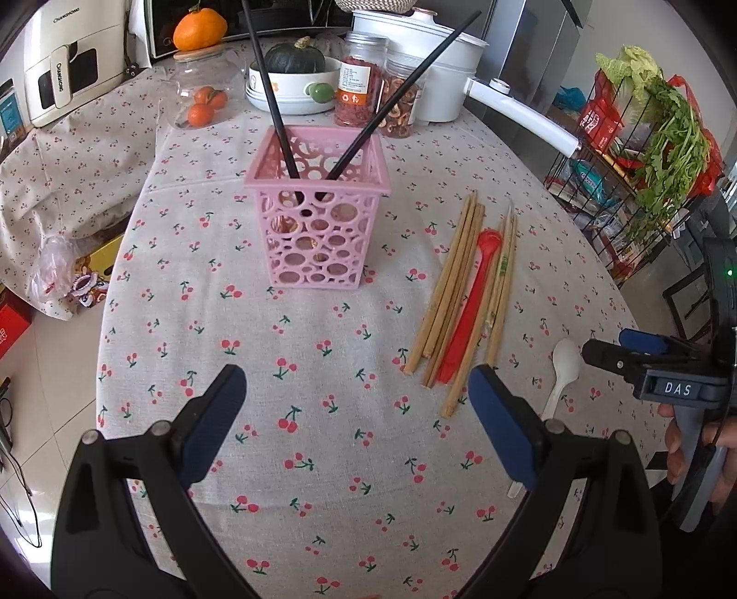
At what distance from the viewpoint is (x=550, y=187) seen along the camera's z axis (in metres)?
0.478

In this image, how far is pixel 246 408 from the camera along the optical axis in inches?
6.33

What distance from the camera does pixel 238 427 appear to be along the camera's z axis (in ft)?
0.501

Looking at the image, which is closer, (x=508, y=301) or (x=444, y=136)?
(x=508, y=301)

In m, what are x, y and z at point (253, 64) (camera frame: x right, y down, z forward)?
(-0.160, -0.350, 0.314)

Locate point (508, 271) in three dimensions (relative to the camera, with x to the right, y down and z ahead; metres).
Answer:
(0.150, -0.019, 0.251)

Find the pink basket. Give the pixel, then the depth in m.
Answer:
[318,217], 0.156 m

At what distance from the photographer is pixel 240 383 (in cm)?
10.2

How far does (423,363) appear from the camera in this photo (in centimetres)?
19.5

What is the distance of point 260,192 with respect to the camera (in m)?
0.138

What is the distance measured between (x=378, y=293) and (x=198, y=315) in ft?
0.463

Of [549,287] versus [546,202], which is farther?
[546,202]

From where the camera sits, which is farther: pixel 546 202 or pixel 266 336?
pixel 546 202

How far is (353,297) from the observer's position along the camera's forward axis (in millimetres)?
218

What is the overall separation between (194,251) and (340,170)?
0.145 meters

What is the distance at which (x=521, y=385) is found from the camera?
0.191 m

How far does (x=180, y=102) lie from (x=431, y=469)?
0.517 m

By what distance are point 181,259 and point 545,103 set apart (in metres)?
1.420
